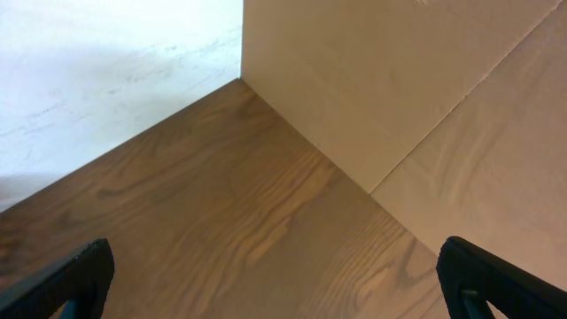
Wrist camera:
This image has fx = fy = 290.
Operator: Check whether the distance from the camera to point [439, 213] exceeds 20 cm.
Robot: yes
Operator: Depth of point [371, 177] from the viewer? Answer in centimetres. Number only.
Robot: 56.0
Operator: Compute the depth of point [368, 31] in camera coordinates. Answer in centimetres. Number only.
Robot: 38.6
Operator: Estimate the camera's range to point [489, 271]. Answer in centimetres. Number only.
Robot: 7.2
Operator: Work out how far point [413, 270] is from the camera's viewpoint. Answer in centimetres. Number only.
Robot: 53.1
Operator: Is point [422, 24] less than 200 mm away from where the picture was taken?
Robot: no
